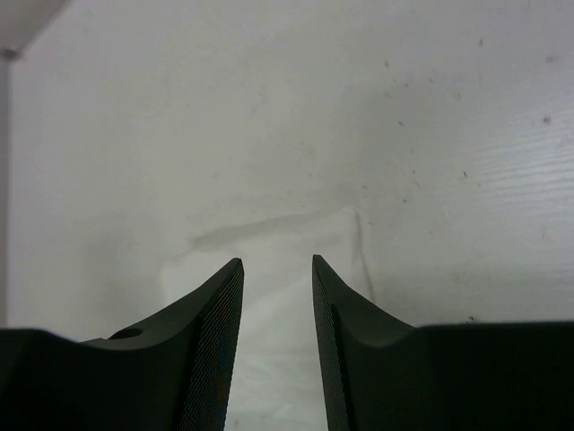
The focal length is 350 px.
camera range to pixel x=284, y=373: 249 millimetres
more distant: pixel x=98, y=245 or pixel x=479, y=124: Pixel x=98, y=245
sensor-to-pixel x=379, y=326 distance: 77 millimetres
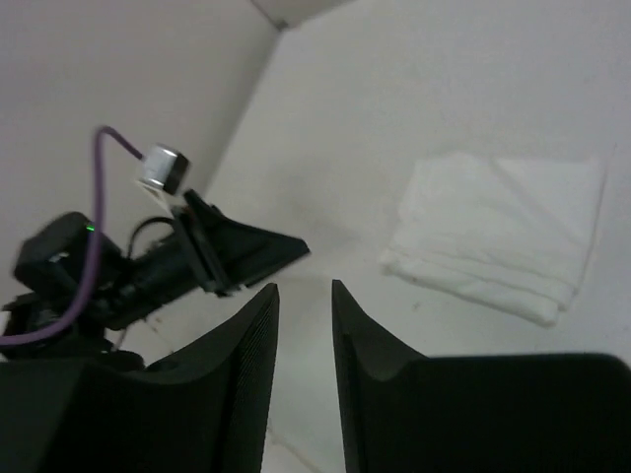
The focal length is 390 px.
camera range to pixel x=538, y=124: 361 millimetres
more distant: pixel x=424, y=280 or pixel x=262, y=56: Pixel x=262, y=56
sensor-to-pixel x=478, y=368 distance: 33 millimetres
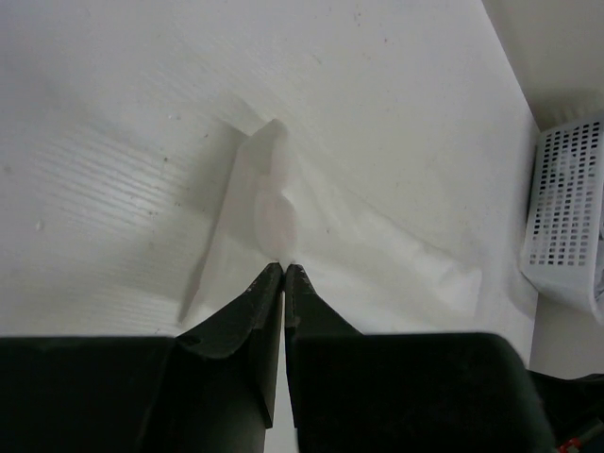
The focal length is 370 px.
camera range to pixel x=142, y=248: 186 millimetres
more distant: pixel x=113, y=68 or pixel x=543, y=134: Pixel x=543, y=134
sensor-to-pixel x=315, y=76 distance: 267 millimetres
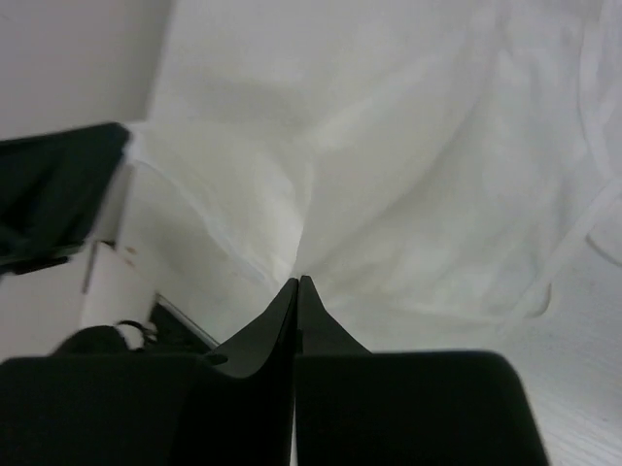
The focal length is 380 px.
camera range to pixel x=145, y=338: 481 millimetres
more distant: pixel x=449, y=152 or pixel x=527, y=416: Pixel x=449, y=152
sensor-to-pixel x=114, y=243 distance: 582 millimetres
